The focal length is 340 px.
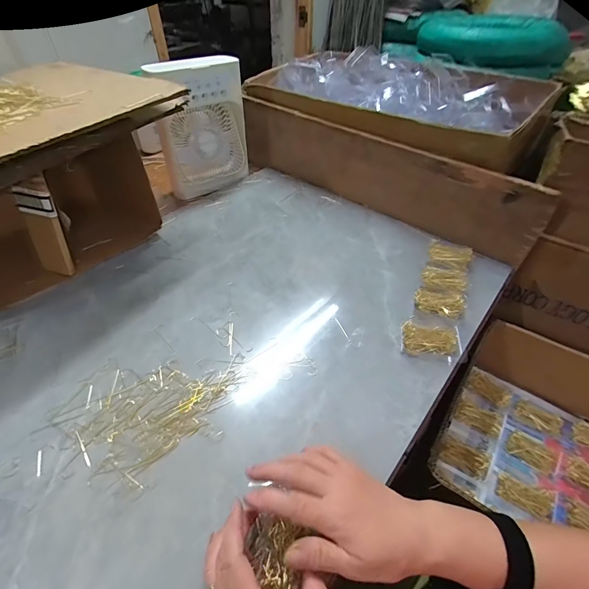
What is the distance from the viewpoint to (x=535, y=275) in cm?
70.3

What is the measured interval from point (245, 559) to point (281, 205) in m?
0.629

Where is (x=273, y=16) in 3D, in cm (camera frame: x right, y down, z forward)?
(-9.1, -123.0, 149.4)

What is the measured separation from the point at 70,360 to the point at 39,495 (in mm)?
160

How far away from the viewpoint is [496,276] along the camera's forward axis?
1.958 ft

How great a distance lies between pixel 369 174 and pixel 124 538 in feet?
2.241

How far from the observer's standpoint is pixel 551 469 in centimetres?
55.1

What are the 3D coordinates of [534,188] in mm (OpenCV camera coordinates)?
(383, -169, 539)

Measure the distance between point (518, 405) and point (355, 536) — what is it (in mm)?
506

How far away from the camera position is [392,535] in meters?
0.277

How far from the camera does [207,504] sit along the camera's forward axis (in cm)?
33.6

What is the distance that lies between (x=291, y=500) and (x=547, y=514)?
44.9 centimetres

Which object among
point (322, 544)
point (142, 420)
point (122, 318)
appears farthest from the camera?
point (122, 318)

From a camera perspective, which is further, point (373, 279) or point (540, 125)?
point (540, 125)

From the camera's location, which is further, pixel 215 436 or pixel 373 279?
pixel 373 279

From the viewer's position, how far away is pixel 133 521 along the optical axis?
1.066ft

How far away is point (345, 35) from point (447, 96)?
101.8cm

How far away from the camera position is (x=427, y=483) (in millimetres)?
458

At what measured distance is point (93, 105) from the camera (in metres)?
0.457

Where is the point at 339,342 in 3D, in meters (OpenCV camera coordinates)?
(0.064, 0.068, 0.485)

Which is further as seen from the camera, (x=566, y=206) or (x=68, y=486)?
(x=566, y=206)

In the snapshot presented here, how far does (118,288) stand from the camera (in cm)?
54.3

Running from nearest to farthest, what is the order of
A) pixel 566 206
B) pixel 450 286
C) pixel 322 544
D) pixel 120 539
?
pixel 322 544 → pixel 120 539 → pixel 450 286 → pixel 566 206
